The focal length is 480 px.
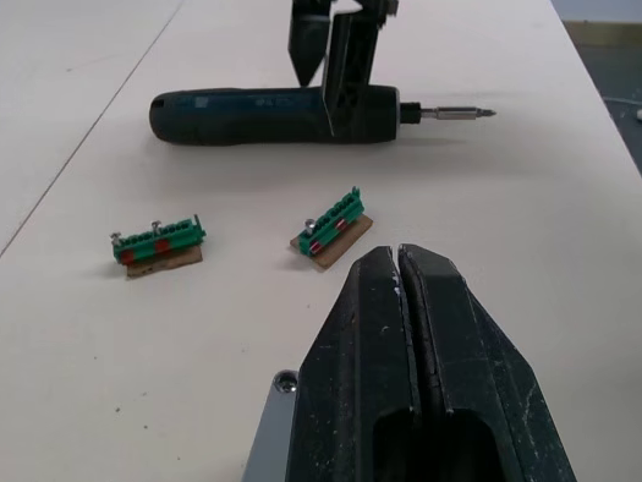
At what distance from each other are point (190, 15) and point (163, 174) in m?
0.281

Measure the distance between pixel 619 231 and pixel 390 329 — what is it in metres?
0.258

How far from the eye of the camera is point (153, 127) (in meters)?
0.351

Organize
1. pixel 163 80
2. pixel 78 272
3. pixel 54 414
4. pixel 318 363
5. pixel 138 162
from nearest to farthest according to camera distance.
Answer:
pixel 318 363, pixel 54 414, pixel 78 272, pixel 138 162, pixel 163 80

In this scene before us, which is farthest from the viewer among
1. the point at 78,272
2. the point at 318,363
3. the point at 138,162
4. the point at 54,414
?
the point at 138,162

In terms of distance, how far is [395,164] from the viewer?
319 mm

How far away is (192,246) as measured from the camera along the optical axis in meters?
0.280

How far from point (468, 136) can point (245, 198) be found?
0.536 ft

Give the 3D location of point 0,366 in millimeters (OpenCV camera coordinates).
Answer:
(-154, 60, 241)

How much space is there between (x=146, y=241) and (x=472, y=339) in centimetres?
23.3

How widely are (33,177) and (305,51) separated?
0.208 m

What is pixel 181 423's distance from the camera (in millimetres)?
212

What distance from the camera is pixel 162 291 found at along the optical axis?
0.262 m

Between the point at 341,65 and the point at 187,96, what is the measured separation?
124 mm

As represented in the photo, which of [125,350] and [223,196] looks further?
[223,196]

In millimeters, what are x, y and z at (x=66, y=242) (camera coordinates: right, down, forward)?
(-152, 1, 295)

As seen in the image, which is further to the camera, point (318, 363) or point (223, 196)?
point (223, 196)

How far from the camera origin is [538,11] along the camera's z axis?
0.483 meters

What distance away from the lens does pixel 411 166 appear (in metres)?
0.316

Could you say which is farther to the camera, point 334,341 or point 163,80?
point 163,80

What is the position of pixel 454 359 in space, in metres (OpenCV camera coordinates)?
(0.017, 0.015, 0.062)

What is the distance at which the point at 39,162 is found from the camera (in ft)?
1.167

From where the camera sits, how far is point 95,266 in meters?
0.280
